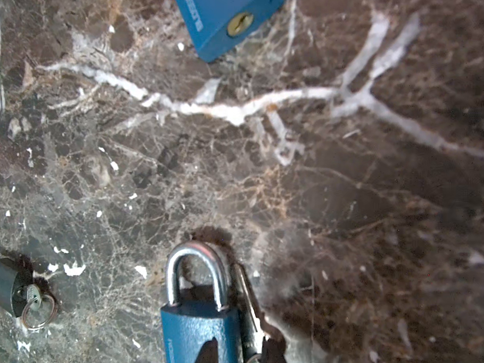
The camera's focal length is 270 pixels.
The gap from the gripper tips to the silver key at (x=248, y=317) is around 0.9in.
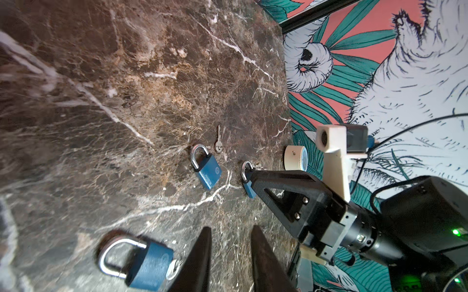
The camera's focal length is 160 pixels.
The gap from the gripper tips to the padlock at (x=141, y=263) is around 4.9in.
